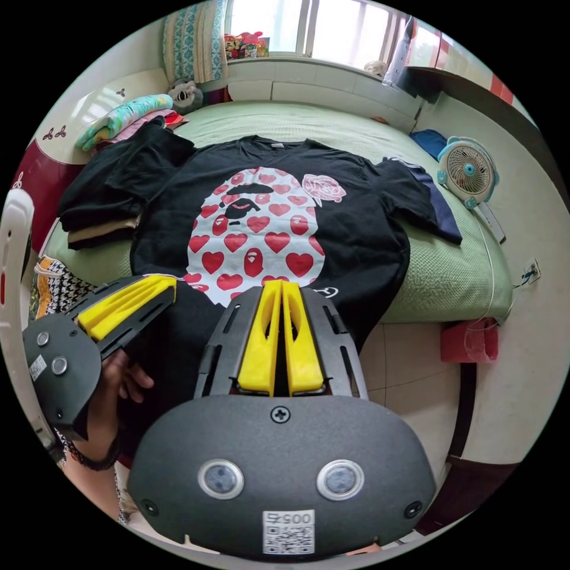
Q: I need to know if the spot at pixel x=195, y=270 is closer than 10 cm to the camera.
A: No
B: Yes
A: A
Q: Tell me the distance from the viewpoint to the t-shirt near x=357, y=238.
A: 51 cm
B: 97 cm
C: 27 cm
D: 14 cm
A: C
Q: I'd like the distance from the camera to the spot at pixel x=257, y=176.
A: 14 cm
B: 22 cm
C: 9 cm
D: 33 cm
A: D
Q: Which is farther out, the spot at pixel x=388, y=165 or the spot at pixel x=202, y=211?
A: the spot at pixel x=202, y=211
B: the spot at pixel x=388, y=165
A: B
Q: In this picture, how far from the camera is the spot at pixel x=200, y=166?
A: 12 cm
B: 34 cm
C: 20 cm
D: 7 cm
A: B
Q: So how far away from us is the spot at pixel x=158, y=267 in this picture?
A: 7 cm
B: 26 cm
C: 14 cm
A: B
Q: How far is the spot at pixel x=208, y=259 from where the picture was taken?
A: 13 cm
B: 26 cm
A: B
